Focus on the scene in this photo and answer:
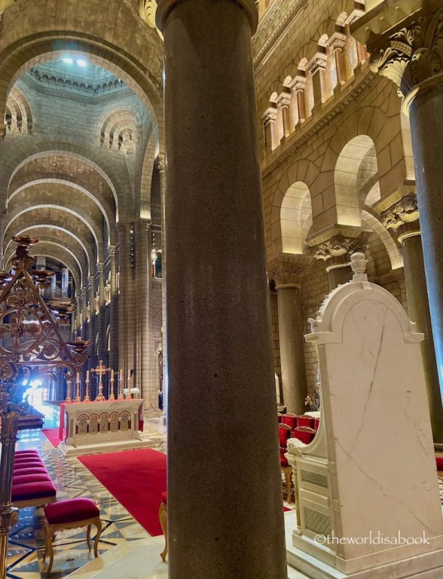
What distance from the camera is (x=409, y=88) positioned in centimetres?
386

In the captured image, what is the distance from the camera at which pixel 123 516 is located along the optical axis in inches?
184

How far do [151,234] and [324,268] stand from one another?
7.85 metres

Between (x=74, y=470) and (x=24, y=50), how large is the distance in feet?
30.1

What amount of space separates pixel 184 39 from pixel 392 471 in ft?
8.23

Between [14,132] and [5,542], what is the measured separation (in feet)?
55.2

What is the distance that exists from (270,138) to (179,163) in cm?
898

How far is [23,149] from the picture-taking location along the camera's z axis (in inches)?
649

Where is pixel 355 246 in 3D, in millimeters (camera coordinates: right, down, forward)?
(2414, -769, 7855)

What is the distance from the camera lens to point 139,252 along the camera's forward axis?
17891mm

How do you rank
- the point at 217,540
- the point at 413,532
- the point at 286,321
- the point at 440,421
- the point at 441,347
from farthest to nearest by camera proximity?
the point at 286,321 → the point at 440,421 → the point at 441,347 → the point at 413,532 → the point at 217,540

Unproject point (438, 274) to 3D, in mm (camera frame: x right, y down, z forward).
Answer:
(1695, -121, 3404)

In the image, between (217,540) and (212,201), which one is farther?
(212,201)

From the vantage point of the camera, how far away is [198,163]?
1.79 m

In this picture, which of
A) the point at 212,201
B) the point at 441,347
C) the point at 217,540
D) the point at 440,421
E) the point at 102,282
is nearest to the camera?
the point at 217,540

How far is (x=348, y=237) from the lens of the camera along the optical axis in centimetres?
779

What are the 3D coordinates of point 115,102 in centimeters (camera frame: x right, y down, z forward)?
(-428, -754, 1759)

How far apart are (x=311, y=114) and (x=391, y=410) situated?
742cm

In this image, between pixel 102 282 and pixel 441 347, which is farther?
pixel 102 282

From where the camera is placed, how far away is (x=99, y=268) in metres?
23.2

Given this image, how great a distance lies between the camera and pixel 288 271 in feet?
31.4

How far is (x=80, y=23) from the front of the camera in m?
10.4

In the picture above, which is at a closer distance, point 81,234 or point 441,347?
point 441,347
